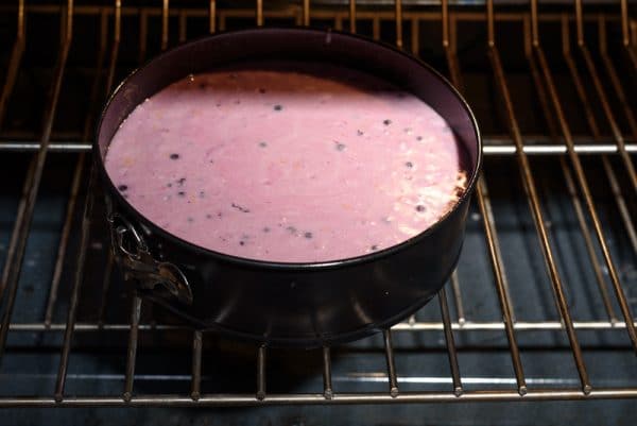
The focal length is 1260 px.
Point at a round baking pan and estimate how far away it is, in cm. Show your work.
Location: (288, 284)
Endpoints: (106, 201), (463, 220)
Size in the image = sqrt((463 - 106)^2 + (220 - 201)^2) = 358 px
True size ≈ 21.7 cm
Distance = focal length * true size / size in the image = 1260 * 21.7 / 358 = 76.4 cm
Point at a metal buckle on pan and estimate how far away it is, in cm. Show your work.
Location: (144, 261)
Endpoints: (108, 223), (190, 304)
Size in the image = sqrt((190 - 108)^2 + (304 - 223)^2) = 115 px
True size ≈ 6.9 cm
Distance = focal length * true size / size in the image = 1260 * 6.9 / 115 = 75.6 cm
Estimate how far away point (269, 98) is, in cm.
90.7
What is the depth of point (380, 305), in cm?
77.0
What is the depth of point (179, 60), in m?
0.887
